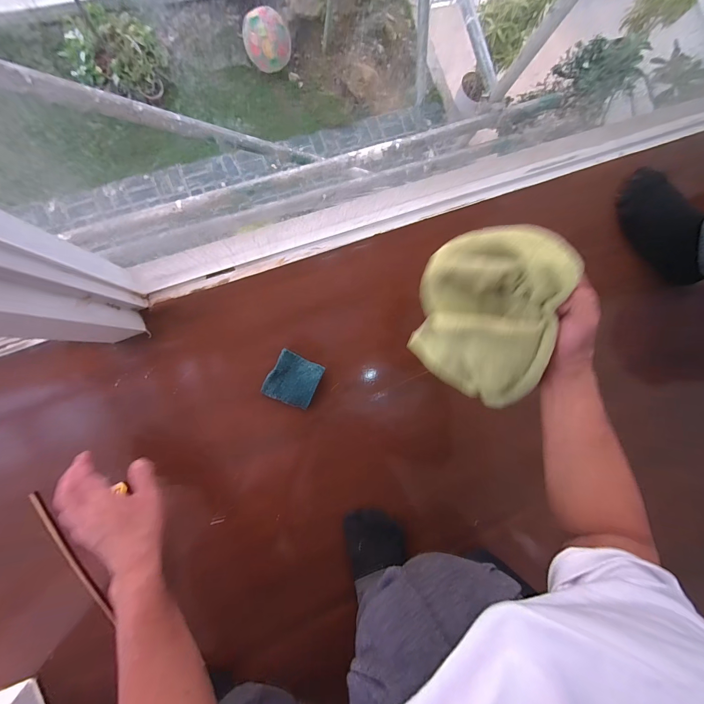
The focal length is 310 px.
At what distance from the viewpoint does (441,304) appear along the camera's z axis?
1.278 feet

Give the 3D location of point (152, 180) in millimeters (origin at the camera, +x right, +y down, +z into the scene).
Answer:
(-1430, -1232, 2234)

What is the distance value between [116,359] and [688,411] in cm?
142.3

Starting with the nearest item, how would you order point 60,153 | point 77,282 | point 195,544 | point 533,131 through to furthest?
1. point 60,153
2. point 77,282
3. point 195,544
4. point 533,131

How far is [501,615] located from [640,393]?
4.174 ft

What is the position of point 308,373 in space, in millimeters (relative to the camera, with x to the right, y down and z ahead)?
(-64, 31, 460)

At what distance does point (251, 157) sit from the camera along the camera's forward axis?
7.752 feet

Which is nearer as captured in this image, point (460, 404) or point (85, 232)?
point (460, 404)

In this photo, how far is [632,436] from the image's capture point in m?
1.150

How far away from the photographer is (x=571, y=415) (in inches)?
12.93

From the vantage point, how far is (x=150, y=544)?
1.042ft

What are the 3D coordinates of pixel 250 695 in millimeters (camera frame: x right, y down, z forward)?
(-141, 478, 432)

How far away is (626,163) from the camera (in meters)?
0.557

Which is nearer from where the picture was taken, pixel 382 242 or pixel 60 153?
pixel 60 153

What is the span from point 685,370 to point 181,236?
1.580 m

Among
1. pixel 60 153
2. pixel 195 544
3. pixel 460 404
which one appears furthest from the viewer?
pixel 460 404

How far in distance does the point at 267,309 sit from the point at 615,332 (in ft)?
3.903

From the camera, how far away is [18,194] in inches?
7.41

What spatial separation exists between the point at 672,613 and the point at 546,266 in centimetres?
25.9

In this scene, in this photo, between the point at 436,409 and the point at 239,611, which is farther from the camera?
the point at 436,409

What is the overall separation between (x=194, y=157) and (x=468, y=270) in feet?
8.525

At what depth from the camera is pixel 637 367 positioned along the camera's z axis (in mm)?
1048

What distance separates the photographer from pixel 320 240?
0.471 meters
